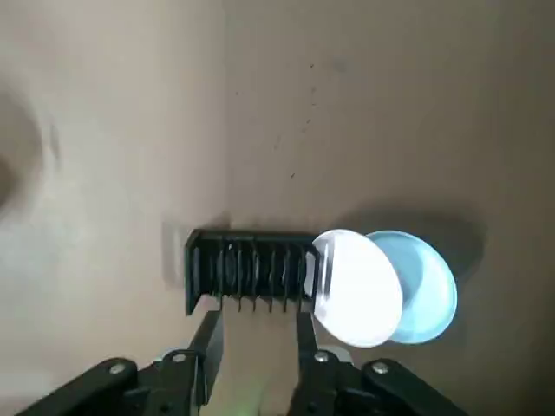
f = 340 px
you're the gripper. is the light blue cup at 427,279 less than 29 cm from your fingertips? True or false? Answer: False.
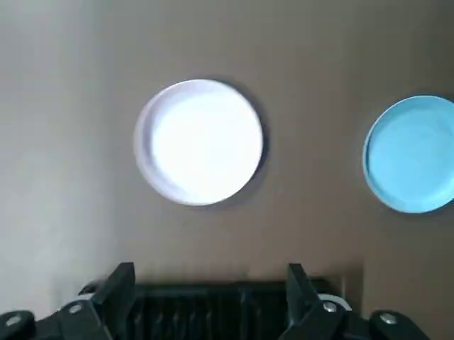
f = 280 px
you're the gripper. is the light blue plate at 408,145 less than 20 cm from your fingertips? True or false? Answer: False.
